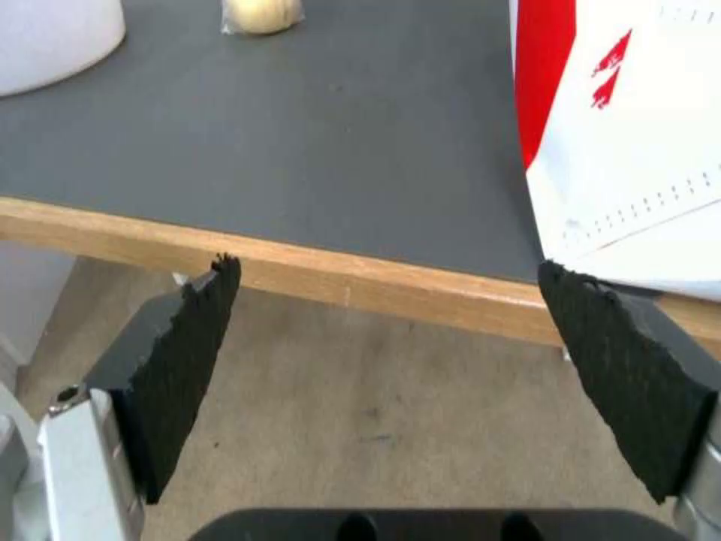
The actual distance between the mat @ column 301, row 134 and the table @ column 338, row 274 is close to 0.12 meters.
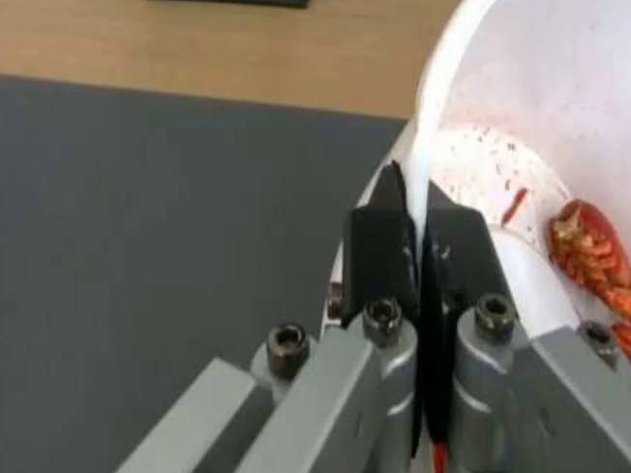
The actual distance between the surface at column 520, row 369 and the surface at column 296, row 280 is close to 0.34 meters.
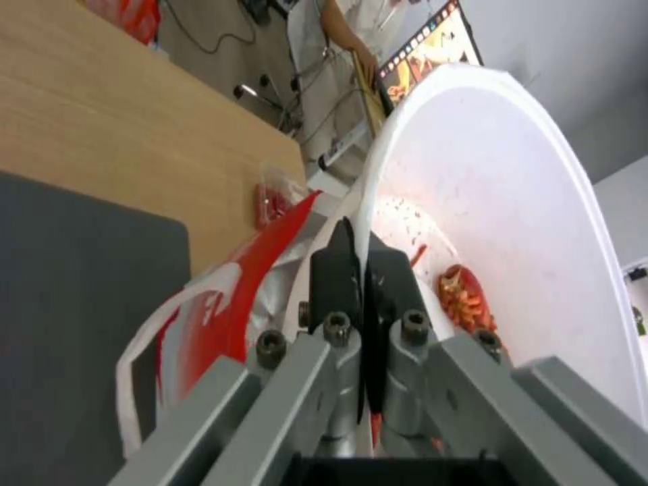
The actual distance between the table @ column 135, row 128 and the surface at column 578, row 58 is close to 4.23 meters.
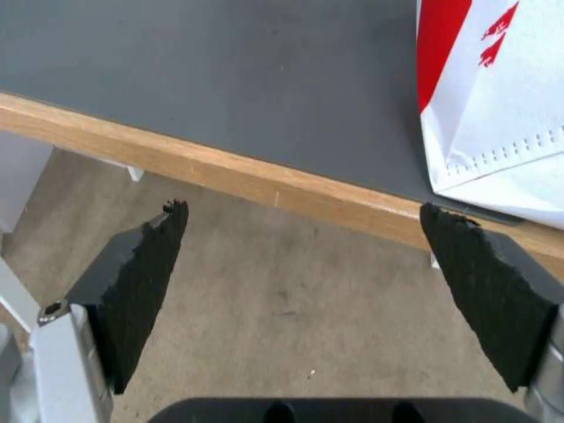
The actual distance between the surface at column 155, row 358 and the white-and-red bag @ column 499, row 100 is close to 0.93 meters.
